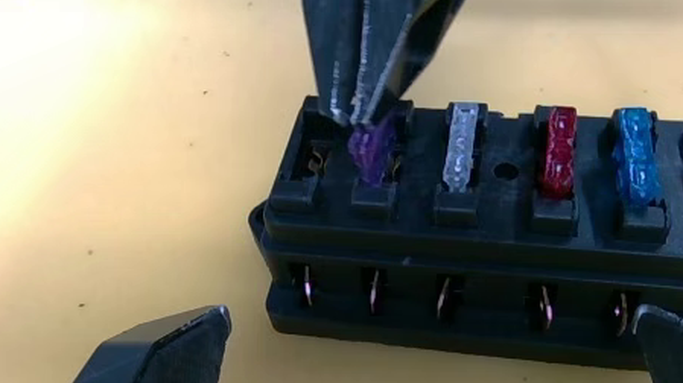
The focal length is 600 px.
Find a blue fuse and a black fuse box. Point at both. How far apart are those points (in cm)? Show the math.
Blue fuse: at (638, 180), depth ~ 10.3 cm
Black fuse box: at (489, 268), depth ~ 11.0 cm
Offset in the image plane ~ 2.9 cm
Depth offset = 11.0 - 10.3 = 0.7 cm
Total distance = sqrt(offset in the image plane**2 + depth offset**2) = sqrt(2.9**2 + 0.7**2) = 3.0 cm
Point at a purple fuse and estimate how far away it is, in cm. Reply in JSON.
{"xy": [370, 143], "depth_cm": 11.1}
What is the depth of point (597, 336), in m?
0.12
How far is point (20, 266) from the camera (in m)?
0.15
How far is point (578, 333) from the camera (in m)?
0.12
